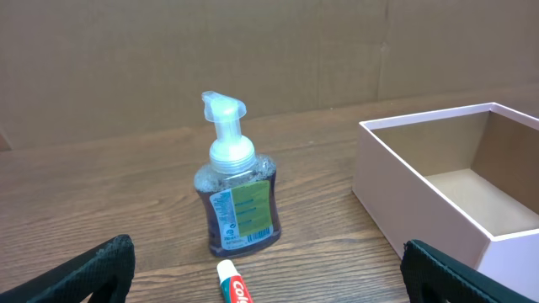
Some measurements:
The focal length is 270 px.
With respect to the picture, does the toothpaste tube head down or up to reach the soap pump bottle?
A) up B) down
A)
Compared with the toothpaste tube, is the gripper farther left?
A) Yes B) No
B)
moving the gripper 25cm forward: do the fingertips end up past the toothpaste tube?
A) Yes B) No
A)
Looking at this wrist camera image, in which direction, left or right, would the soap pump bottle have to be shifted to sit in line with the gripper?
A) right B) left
A)
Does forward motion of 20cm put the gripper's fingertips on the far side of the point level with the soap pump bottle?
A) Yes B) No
A)
